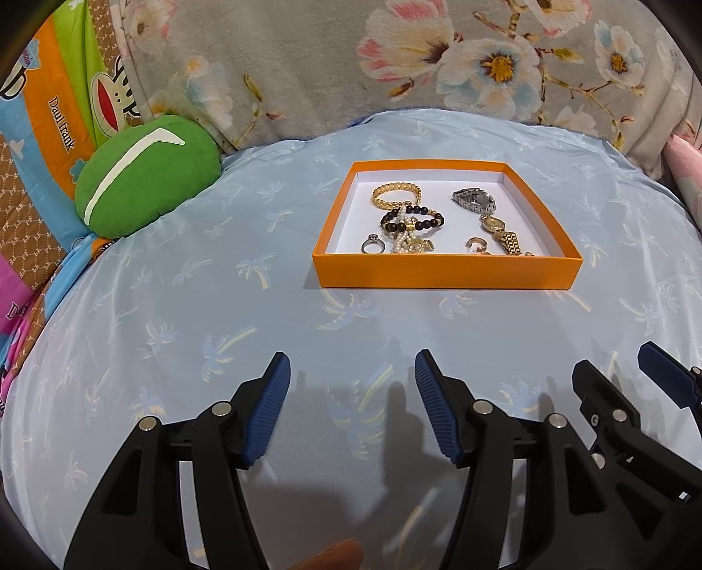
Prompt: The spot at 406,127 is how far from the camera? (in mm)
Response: I'd estimate 402 mm.

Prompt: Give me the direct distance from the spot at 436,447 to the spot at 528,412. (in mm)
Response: My estimate is 55 mm.

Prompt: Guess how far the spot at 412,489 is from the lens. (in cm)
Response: 9.7 cm.

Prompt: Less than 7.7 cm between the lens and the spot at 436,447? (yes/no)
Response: No

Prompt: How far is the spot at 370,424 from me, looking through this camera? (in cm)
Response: Maybe 12.5 cm.

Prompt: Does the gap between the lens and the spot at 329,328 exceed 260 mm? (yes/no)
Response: No

